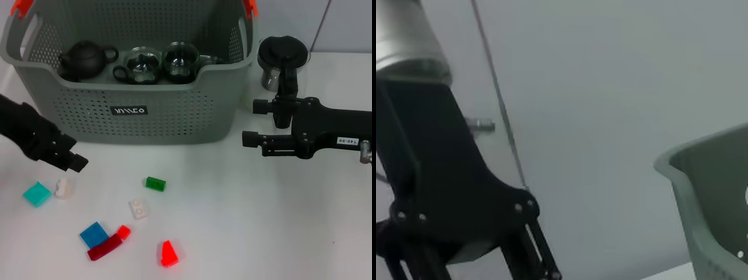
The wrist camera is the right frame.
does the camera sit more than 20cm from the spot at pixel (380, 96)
yes
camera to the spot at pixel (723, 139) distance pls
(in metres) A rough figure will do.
0.52m
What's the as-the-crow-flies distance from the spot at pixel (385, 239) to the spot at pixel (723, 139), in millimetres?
232mm
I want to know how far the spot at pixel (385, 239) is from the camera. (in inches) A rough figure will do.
16in
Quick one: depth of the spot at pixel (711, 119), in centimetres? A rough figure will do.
81cm
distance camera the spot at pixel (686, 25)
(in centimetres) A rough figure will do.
79cm
